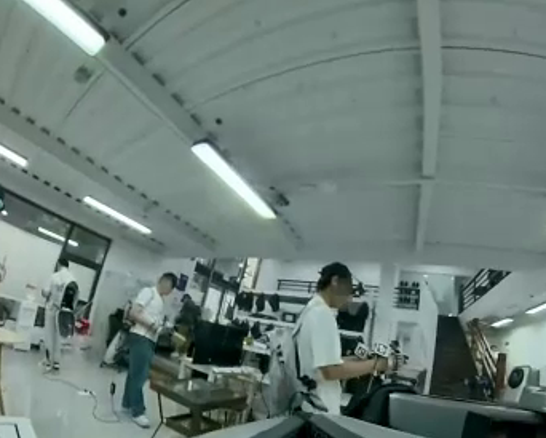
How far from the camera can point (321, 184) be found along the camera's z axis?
96.79 inches

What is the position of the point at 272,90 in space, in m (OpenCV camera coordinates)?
(-0.022, -0.999, 1.889)

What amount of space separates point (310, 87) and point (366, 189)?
1.274 m

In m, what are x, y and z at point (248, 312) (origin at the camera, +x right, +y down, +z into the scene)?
(-0.396, 1.367, 3.415)

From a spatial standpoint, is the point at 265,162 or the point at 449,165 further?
the point at 265,162

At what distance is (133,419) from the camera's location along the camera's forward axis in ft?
6.267

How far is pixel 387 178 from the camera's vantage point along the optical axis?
7.710 ft

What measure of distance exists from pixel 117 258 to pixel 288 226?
3796 millimetres

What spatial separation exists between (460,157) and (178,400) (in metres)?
3.058

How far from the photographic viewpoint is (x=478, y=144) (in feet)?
5.291

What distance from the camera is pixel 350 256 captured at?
3.703m

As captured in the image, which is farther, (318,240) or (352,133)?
(318,240)

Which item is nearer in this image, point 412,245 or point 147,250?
point 412,245

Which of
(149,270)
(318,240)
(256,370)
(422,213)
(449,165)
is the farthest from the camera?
(149,270)

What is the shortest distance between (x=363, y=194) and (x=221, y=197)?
190.7cm

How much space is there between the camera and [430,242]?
10.146ft

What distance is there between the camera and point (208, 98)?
207.6 centimetres

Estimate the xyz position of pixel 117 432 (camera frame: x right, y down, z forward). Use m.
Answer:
(-1.649, 1.917, 1.583)

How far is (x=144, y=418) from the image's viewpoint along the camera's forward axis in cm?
193.3

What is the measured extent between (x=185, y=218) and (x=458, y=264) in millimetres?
4516

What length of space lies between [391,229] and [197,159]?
261.6 cm

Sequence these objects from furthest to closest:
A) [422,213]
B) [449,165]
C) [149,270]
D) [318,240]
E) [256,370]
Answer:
[149,270] → [318,240] → [256,370] → [422,213] → [449,165]

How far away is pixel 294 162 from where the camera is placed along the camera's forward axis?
2.552 meters
